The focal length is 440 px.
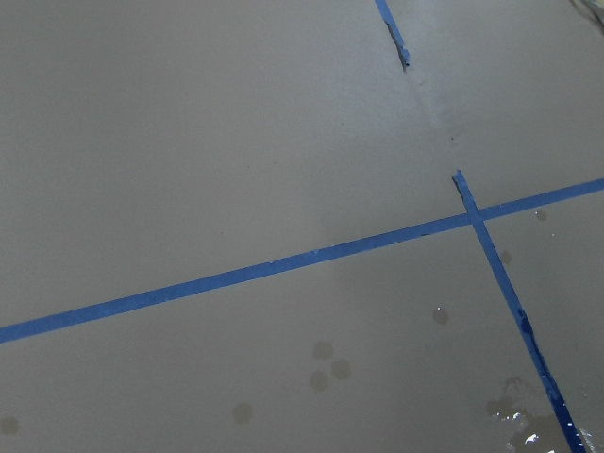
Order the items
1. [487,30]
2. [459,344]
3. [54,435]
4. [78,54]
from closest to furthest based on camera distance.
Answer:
[54,435] → [459,344] → [78,54] → [487,30]

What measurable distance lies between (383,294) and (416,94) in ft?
0.602

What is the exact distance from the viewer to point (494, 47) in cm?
41.7

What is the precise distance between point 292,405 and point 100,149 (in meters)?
0.232

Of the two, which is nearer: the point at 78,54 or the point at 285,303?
the point at 285,303

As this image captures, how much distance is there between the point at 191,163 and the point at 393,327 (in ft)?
0.635

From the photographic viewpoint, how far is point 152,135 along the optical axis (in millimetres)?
340

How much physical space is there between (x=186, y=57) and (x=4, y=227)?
0.192 metres

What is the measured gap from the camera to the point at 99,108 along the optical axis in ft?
1.122

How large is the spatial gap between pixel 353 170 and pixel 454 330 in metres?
0.143

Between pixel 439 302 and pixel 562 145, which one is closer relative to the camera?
pixel 439 302

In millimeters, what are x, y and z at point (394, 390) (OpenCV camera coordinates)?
(62, 109, 297)

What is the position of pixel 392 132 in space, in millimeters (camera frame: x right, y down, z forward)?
(75, -81, 369)

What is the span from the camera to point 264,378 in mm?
289

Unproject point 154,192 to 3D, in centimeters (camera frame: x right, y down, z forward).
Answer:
(-10.9, -2.7, 32.4)

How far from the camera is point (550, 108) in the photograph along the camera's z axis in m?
0.401

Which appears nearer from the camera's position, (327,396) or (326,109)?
(327,396)

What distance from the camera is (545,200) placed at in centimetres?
36.5

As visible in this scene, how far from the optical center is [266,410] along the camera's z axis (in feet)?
0.929

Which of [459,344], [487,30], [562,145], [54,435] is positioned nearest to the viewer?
[54,435]

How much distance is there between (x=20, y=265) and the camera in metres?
0.294

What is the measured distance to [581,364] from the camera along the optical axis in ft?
1.050

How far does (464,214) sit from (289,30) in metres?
0.222
